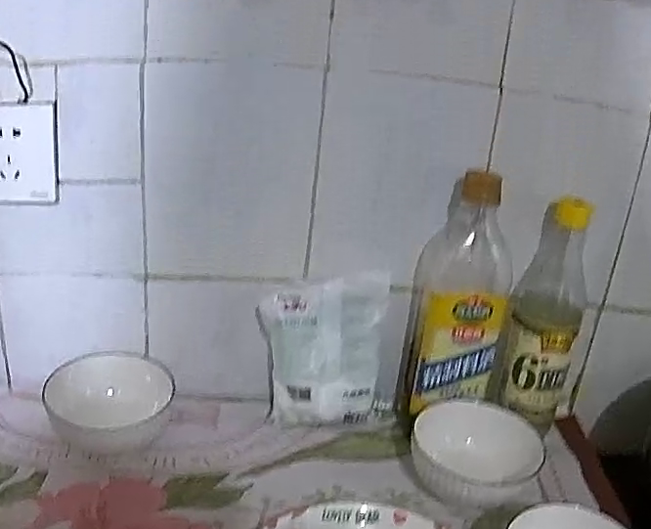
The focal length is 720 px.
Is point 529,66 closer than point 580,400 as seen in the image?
Yes

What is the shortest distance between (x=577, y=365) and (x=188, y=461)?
40.9 cm

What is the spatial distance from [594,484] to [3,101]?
644 mm

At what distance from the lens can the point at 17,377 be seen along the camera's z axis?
27.22 inches

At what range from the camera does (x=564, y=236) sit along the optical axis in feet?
2.079

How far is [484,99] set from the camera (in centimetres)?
60.8

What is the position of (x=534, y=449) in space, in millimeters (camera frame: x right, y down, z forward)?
(183, 157, 601)

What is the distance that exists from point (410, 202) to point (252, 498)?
0.291m

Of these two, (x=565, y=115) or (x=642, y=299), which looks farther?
(x=642, y=299)

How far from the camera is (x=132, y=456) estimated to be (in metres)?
0.615

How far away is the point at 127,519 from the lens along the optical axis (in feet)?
1.786

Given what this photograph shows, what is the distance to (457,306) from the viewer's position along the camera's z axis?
61.9 cm

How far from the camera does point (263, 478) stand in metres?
0.608

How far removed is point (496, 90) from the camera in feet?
1.985

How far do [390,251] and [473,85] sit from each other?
6.67 inches

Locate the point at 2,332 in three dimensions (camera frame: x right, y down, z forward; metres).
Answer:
(-0.321, 0.060, 0.670)

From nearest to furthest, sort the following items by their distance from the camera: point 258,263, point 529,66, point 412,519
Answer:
point 412,519 < point 529,66 < point 258,263

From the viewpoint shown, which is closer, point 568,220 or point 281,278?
point 568,220

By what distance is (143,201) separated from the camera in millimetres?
628

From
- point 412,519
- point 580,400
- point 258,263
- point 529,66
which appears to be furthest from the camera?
point 580,400

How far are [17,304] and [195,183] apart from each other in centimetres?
21.5

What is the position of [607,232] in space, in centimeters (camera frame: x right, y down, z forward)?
(27.0, -3.8, 66.5)

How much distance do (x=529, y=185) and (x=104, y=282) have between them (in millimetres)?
400
